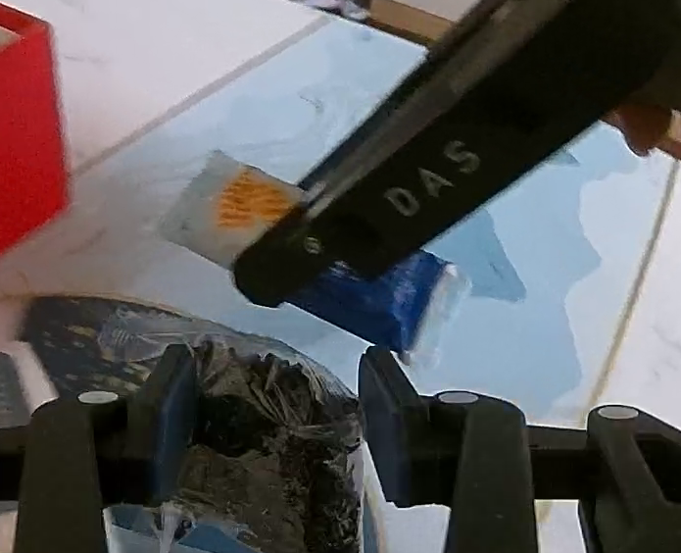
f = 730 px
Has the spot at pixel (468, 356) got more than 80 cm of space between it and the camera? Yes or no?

No

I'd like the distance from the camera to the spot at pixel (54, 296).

~32.2 cm

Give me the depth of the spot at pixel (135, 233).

~35.9 cm

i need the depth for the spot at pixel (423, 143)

~13.0 cm

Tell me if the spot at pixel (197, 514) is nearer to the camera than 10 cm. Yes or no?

No

